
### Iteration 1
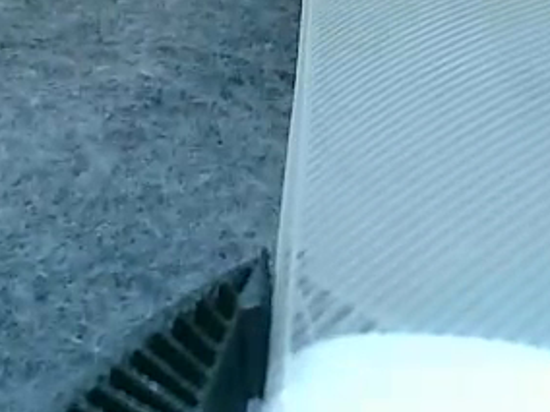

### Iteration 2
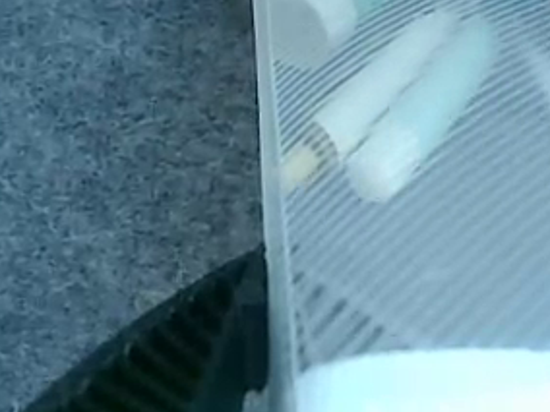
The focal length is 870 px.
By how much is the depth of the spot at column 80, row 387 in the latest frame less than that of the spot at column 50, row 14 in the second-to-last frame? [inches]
6.6
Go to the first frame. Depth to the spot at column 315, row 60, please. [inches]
9.0
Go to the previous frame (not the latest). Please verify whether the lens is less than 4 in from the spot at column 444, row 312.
no
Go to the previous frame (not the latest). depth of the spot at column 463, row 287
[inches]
7.5
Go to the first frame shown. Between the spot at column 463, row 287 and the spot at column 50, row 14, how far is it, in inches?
6.2
